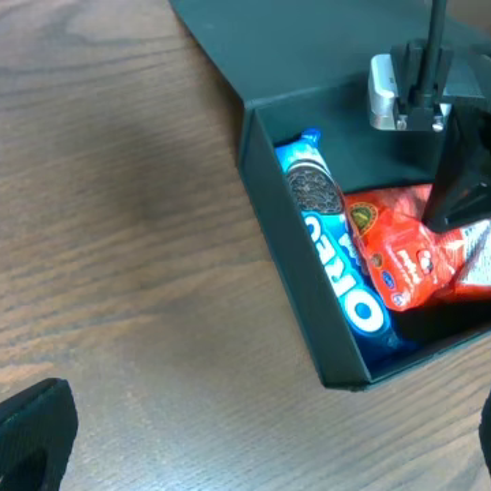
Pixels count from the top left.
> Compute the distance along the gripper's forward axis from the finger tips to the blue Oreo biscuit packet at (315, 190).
Roughly 22 cm ahead of the tips.
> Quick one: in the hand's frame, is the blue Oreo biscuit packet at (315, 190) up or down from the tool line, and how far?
Go 3 cm down.
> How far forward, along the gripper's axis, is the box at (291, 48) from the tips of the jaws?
Approximately 28 cm.
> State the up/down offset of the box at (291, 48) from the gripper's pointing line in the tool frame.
The box at (291, 48) is 6 cm up.
